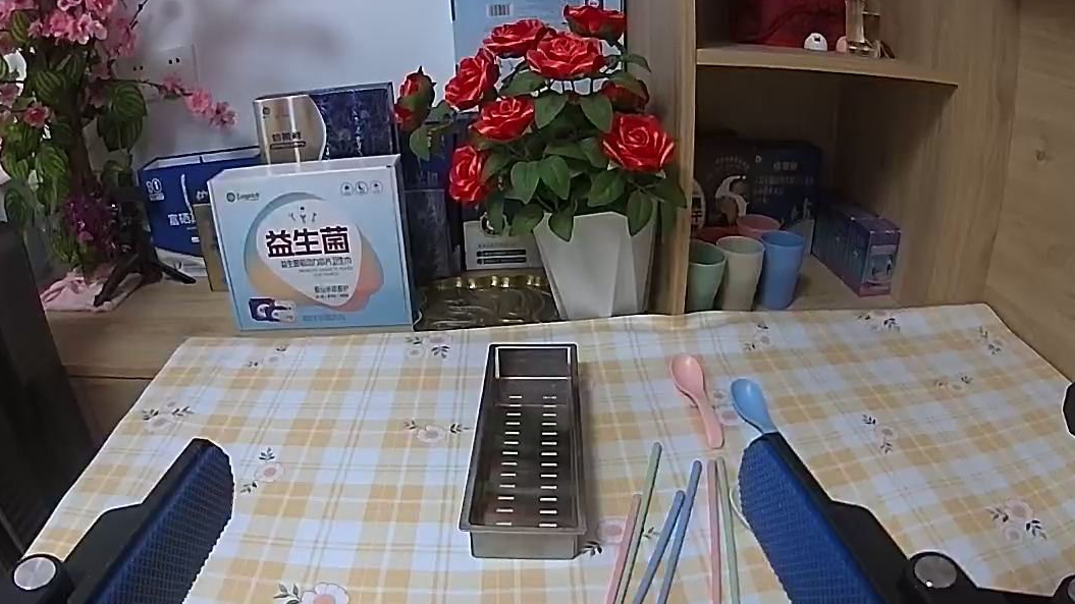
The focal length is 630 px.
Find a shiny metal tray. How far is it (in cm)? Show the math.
Position in the image: (527, 482)
Edge pixels: (473, 451), (581, 451)
Apparent size = 581 − 473 = 108 px
Physical size ≈ 9.7 cm
Depth = focal length × physical size / apparent size = 630 × 9.7 / 108 = 56.6 cm
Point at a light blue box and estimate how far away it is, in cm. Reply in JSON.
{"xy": [312, 238], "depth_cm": 84.7}
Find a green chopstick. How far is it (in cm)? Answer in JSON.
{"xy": [640, 528], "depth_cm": 47.3}
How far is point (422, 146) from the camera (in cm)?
76.1
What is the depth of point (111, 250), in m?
1.034
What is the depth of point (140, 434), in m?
0.616
